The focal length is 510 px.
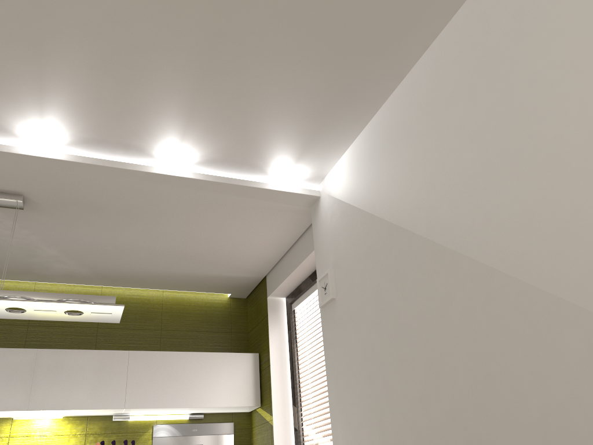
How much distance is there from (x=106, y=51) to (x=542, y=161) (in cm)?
178

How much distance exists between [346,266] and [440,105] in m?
1.05

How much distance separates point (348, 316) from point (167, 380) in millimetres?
1937

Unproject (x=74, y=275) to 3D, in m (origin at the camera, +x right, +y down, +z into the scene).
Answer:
(-1.79, 0.43, 4.14)

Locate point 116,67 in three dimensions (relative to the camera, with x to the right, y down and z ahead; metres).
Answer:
(-0.80, -0.69, 2.30)

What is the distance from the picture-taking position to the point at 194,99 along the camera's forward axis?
252 centimetres

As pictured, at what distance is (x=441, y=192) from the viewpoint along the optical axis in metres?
2.12

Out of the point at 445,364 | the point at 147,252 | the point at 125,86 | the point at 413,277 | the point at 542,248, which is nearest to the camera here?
the point at 542,248

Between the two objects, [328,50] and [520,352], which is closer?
[520,352]

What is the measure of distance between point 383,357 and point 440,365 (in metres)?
0.42

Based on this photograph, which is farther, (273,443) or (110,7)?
(273,443)

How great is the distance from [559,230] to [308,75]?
1349 millimetres

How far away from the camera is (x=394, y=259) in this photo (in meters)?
2.39

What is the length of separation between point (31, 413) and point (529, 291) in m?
3.53

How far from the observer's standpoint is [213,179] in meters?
3.04

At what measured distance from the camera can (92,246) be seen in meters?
3.69

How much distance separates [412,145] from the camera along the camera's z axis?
92.7 inches

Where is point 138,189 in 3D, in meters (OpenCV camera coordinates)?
(-0.94, -0.19, 3.06)

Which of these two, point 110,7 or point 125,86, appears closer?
point 110,7

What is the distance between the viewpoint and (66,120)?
102 inches

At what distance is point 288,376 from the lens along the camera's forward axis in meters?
4.14

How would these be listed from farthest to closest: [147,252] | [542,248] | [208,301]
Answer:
1. [208,301]
2. [147,252]
3. [542,248]

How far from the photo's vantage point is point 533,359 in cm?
159
